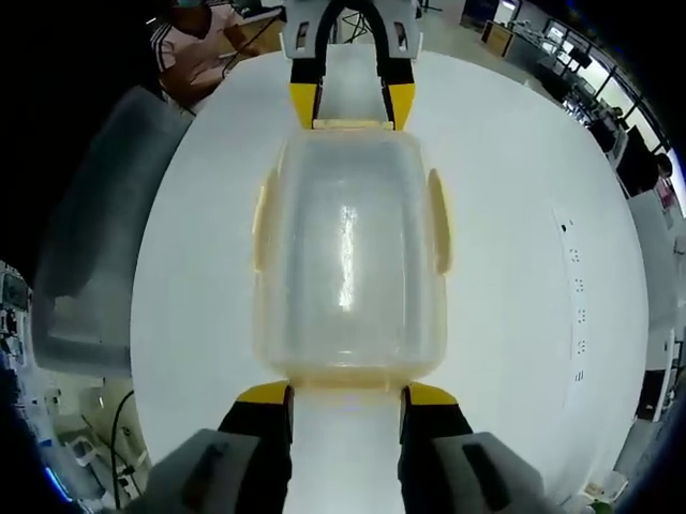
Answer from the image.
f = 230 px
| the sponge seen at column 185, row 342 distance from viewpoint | Not visible |
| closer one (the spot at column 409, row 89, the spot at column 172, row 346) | The spot at column 409, row 89 |
